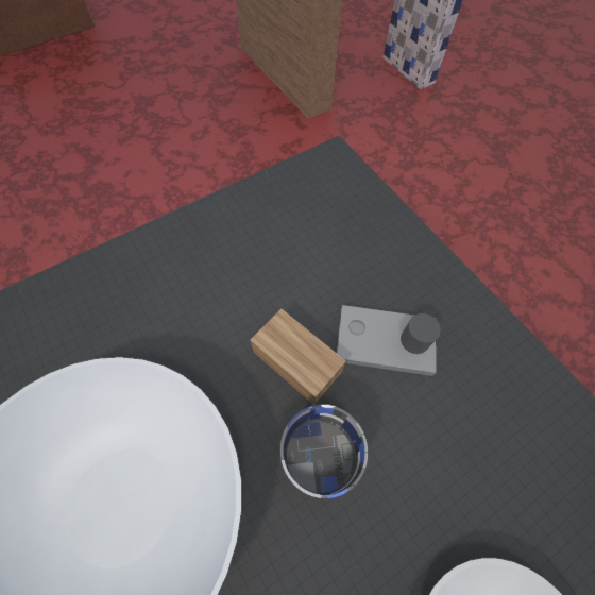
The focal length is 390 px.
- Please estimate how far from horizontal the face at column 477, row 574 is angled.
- 50 deg
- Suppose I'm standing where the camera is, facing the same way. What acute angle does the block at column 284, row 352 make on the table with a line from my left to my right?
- 41 deg
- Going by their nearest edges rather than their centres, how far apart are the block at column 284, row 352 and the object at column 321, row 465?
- 1.1 cm
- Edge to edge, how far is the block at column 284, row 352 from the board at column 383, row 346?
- 0.3 cm
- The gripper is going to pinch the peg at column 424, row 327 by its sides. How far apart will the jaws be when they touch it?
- 2.4 cm
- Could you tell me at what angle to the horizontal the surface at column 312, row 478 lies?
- 0 deg
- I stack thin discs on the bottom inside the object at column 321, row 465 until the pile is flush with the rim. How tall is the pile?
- 4.8 cm
